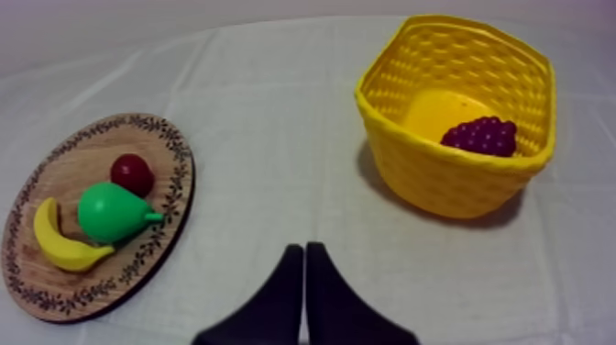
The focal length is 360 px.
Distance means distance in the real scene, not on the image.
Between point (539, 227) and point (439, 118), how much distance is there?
17.7 centimetres

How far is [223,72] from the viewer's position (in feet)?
1.692

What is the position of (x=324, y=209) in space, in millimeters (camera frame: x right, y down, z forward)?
(6, 35, 352)

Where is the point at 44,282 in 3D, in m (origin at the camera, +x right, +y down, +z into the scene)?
(-0.311, 0.123, 0.303)

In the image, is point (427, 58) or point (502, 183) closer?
point (502, 183)

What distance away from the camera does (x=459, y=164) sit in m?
0.253

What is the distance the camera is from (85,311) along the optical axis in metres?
0.279

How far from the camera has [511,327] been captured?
258mm

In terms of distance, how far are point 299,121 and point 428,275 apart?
238 millimetres

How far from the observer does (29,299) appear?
0.287m

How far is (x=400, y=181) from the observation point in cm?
31.9

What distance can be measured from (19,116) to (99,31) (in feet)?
0.817

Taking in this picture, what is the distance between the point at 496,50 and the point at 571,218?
0.215 m

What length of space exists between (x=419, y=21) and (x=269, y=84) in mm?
222

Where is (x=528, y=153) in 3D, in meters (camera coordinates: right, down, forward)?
(0.217, -0.021, 0.322)

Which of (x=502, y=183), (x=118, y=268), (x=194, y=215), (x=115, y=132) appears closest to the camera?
(x=502, y=183)

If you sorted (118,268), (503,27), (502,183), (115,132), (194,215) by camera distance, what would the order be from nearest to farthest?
1. (502,183)
2. (118,268)
3. (194,215)
4. (115,132)
5. (503,27)

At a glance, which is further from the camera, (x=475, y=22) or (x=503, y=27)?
(x=503, y=27)

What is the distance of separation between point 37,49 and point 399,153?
2.859 feet

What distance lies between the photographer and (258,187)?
37.6 cm

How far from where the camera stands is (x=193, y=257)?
326 mm

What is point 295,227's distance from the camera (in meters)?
0.341

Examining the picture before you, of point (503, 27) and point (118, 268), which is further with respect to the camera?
point (503, 27)
